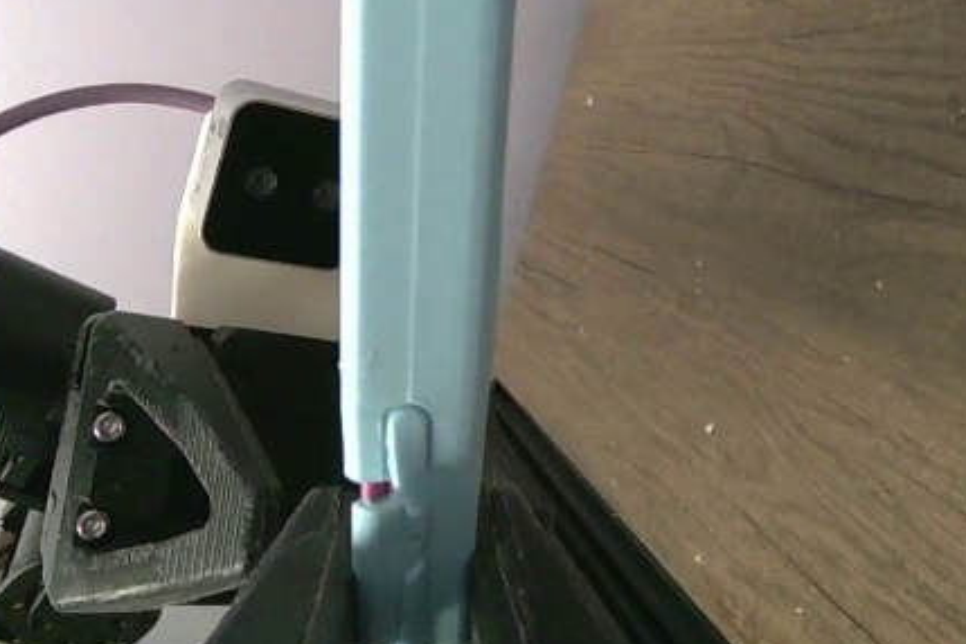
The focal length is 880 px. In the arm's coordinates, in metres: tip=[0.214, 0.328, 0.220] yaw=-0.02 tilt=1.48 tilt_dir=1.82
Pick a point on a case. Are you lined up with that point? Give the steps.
Case: at (426, 91)
Going straight down, the gripper lands: right of the image
Gap right in the image ≈ 0.052 m (measured parallel to the ground, though from here the point appears left of the landing spot)
Gap up in the image ≈ 0.003 m
Image right, in the arm's axes = (cos(yaw), sin(yaw)) = (cos(-0.02), sin(-0.02)) = (1.000, -0.020)
Image up, in the arm's axes = (-sin(yaw), cos(yaw)) = (0.020, 1.000)
Move = gap right × image right + gap up × image up = 0.052 × (1.000, -0.020) + 0.003 × (0.020, 1.000) = (0.052, 0.002) m
New position = tip + move = (0.214, 0.328) + (0.052, 0.002) = (0.266, 0.330) m
Length of the move = √(0.052² + 0.002²) = 0.052 m
Lined up (within 0.02 m)? 0.052 ≥ 0.02, so no
